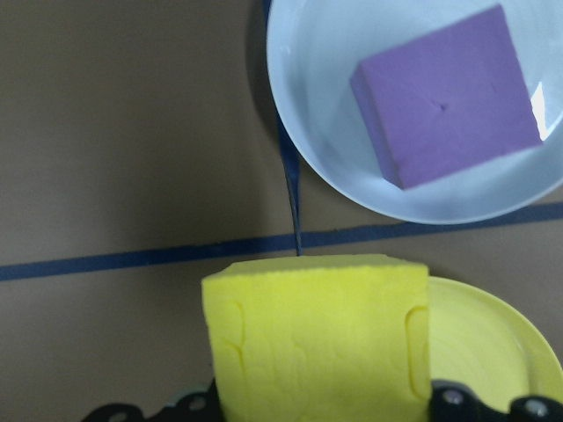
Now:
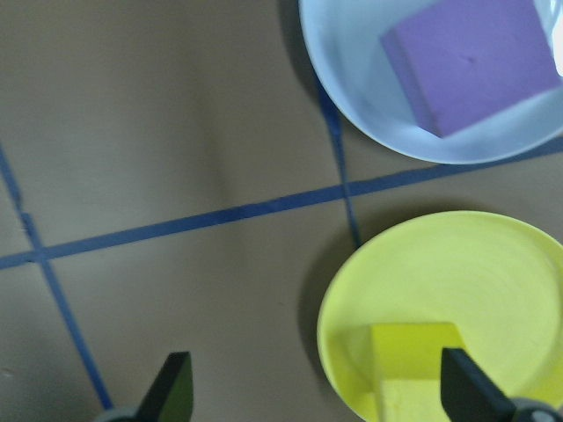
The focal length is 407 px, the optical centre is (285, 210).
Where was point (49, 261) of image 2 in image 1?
out of view
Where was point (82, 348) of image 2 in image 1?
out of view
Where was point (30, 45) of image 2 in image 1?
out of view
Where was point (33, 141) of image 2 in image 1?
out of view
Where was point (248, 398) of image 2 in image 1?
out of view
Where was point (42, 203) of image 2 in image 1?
out of view
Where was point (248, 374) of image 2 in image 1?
out of view
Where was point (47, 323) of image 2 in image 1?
out of view
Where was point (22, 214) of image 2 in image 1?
out of view
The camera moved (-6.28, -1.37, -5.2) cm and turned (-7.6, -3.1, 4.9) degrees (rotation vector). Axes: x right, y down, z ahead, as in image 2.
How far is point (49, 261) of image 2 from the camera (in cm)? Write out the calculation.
Match in image 1: out of view, so can't triangulate
Depth ≈ 34.4 cm
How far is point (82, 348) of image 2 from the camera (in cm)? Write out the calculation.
Match in image 1: out of view, so can't triangulate
Depth ≈ 36.7 cm
